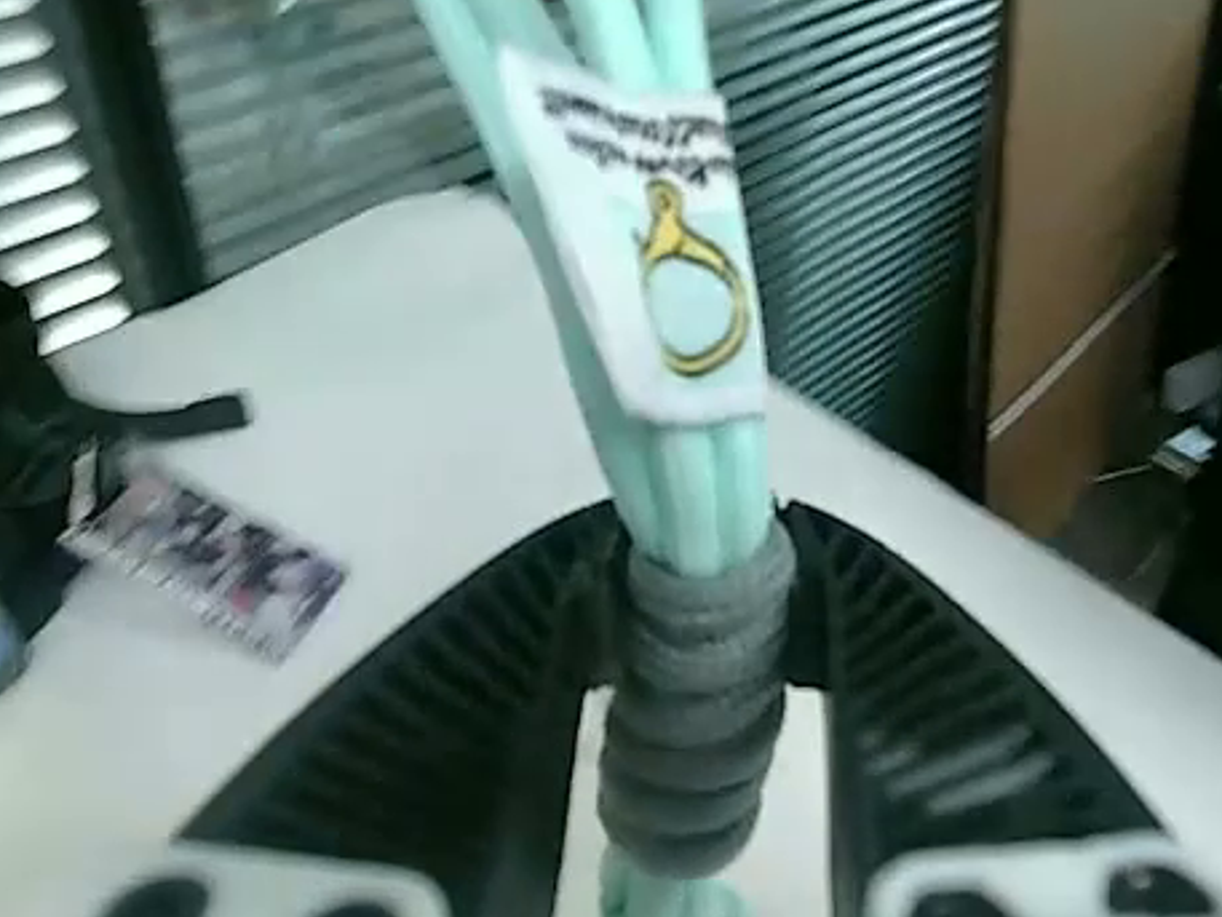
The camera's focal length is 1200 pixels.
Q: Find the true width of the small printed card at (239, 576).
A: around 1.6 in
Q: Find the true width of the small tag at (632, 169).
A: around 0.7 in
Q: Where along the depth axis is the small tag at (632, 169), counting from the camera?
A: around 4.3 in
Q: depth of the small printed card at (239, 576)
A: around 19.3 in
Q: Tell me how long the small printed card at (239, 576) is, end to end.
A: around 3.7 in
Q: Length of the small tag at (632, 169)?
A: around 1.2 in
